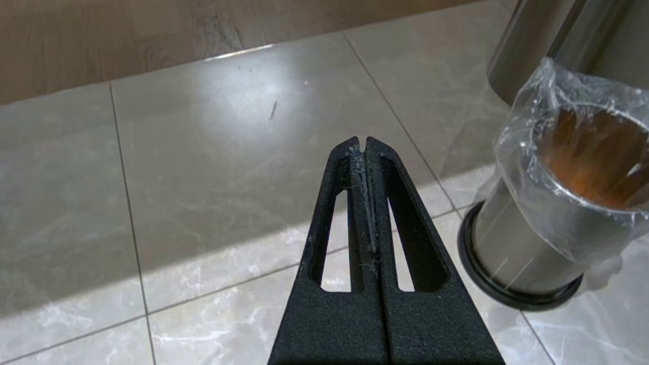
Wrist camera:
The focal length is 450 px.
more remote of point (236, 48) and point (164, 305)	point (236, 48)
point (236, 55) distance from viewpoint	1176mm
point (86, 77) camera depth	1108mm
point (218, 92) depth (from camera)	1092mm
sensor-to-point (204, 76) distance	1123mm
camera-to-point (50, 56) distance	1150mm
